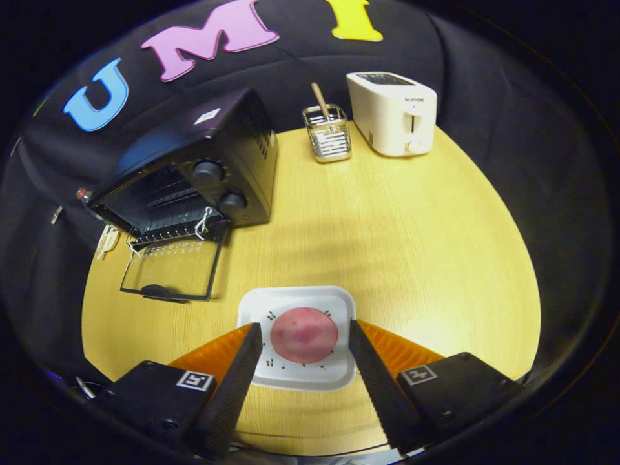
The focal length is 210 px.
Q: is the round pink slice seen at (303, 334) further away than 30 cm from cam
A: Nope
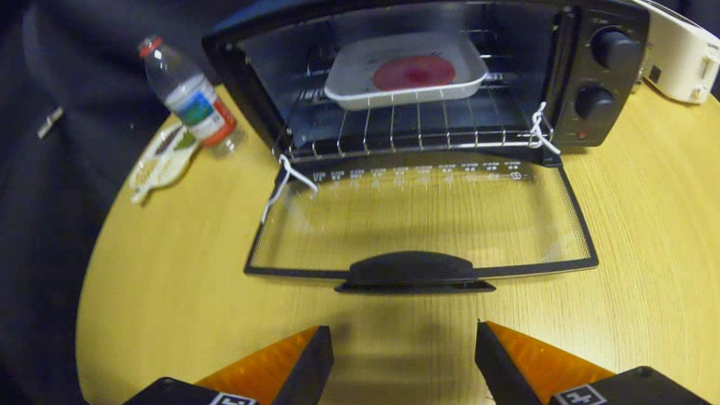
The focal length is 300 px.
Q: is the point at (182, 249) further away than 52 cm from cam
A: Nope
